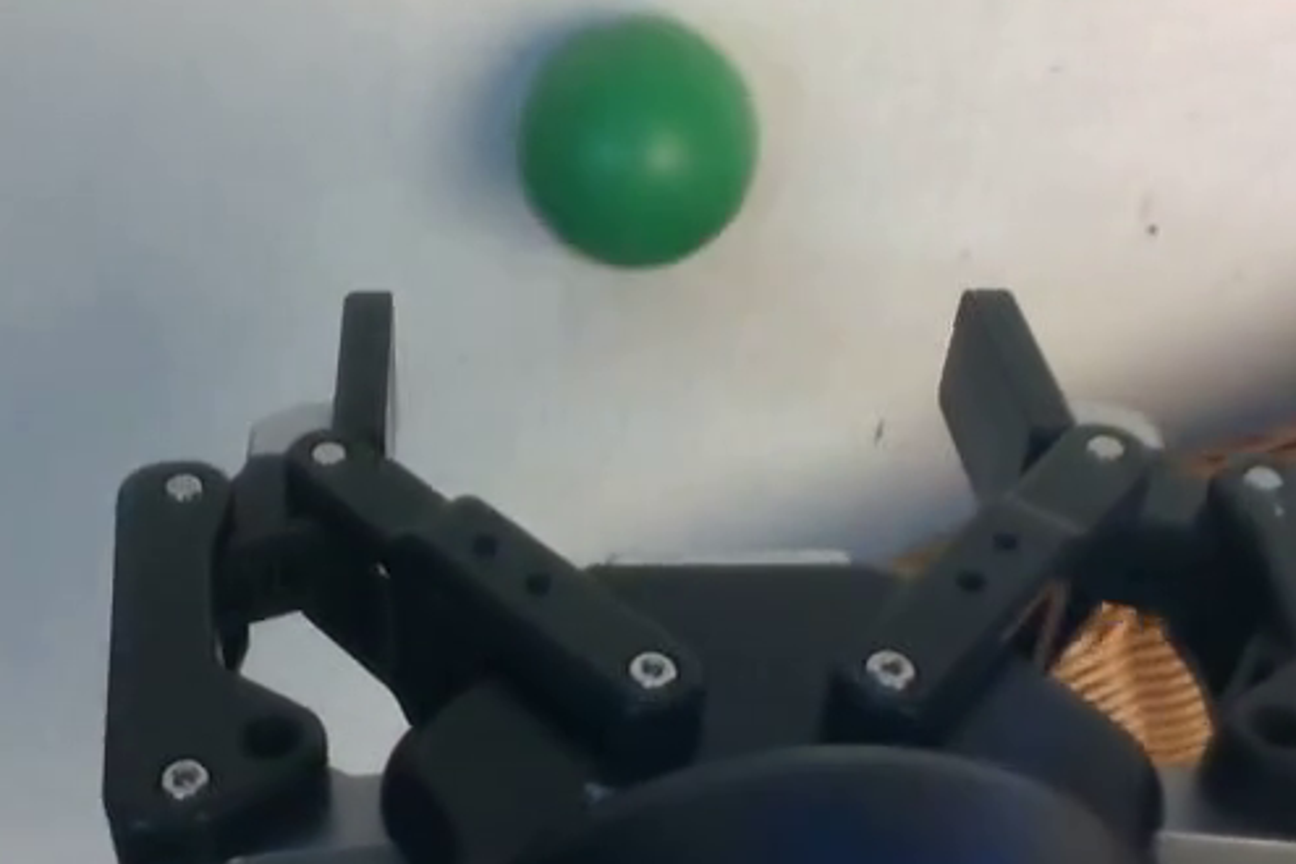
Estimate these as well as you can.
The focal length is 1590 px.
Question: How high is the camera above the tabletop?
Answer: It's 28.9 cm up.

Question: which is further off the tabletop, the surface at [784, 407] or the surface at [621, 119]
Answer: It's the surface at [621, 119].

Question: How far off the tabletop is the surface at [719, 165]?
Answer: Its height is 4.0 cm.

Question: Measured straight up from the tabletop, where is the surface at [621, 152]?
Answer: Its height is 4.2 cm.

